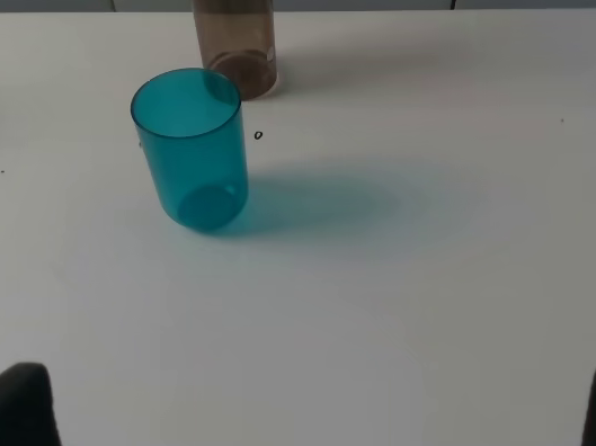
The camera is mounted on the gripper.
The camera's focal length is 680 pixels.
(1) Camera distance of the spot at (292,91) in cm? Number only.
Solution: 58.8
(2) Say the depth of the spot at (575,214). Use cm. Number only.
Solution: 49.2
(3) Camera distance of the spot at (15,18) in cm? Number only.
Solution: 65.5
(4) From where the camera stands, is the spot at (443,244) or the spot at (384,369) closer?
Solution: spot at (384,369)
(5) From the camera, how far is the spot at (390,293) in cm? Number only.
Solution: 44.8
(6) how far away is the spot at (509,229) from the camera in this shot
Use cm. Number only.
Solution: 48.3
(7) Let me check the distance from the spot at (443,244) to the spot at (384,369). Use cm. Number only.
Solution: 10.7
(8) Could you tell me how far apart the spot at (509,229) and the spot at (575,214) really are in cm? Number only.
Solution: 5.1
